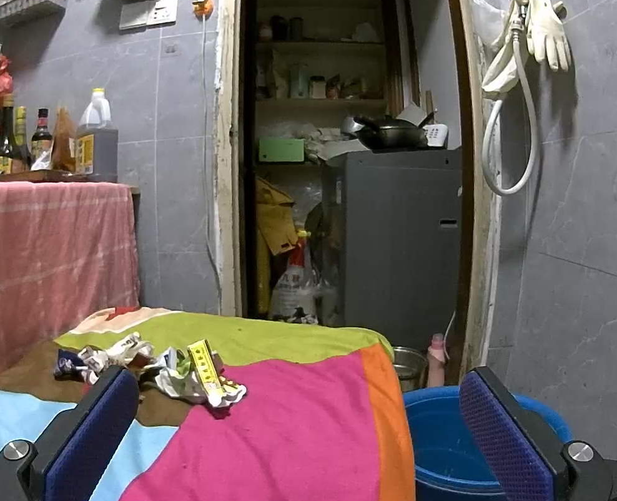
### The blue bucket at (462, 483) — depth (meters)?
0.310

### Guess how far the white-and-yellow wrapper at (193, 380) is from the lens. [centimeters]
33.5

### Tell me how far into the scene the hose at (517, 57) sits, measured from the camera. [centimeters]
75.1

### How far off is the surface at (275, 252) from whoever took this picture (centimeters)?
188.0

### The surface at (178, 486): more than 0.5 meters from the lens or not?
no

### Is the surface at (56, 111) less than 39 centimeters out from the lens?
no

